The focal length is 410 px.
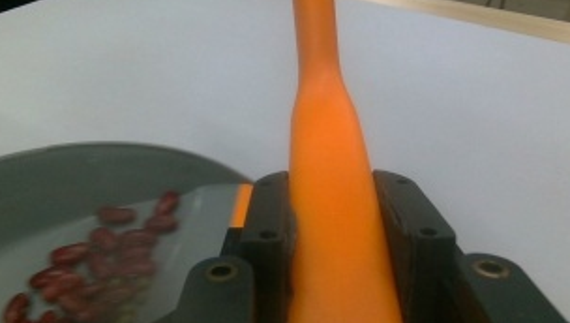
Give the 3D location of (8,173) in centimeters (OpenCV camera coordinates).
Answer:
(-11.8, 0.5, 17.5)

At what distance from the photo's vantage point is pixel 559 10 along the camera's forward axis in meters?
1.19

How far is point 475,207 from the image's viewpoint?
184 millimetres

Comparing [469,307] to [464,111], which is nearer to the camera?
[469,307]

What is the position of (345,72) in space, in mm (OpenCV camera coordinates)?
(42, -61, 283)

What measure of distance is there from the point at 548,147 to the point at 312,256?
0.19 metres

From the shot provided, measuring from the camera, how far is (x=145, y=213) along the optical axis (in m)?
0.19

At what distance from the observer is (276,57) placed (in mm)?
304

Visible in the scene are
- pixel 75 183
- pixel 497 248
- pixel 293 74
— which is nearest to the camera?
pixel 497 248

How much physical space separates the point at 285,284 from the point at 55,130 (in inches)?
8.62

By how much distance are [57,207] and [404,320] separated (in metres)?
0.17

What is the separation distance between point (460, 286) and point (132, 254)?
0.469 feet

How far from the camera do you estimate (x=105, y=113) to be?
25.7 centimetres

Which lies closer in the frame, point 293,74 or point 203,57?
point 293,74

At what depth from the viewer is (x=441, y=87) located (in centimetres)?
26.2

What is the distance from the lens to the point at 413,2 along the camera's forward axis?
1.399 ft

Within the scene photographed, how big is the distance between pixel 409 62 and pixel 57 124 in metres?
0.23

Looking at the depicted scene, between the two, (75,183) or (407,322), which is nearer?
(407,322)

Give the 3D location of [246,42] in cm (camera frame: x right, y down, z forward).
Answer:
(-3.0, -9.3, 32.6)

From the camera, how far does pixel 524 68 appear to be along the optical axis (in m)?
0.28

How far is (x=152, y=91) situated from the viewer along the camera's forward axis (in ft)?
0.91

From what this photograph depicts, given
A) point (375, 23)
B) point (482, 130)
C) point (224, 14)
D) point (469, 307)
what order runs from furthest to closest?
point (224, 14), point (375, 23), point (482, 130), point (469, 307)
